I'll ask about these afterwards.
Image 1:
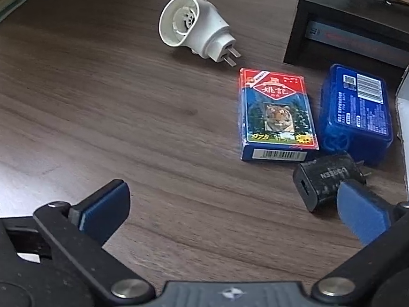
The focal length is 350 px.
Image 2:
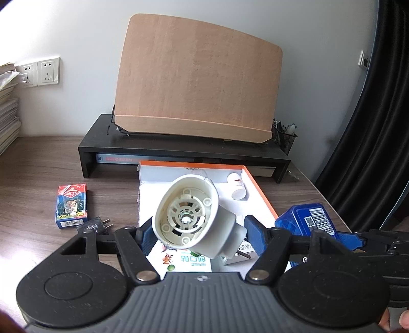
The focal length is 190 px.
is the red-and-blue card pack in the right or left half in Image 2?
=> Left
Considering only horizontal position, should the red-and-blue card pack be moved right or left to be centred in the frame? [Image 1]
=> Left
